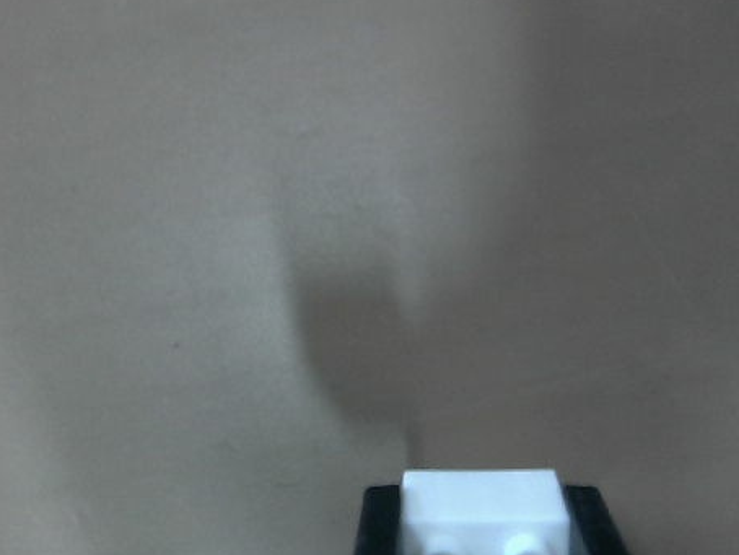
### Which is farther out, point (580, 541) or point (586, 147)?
Point (586, 147)

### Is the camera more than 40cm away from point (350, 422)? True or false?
False

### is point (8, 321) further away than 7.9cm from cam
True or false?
True

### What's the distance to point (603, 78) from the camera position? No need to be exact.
15cm

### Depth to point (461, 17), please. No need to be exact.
15cm

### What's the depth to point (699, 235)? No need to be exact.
16cm

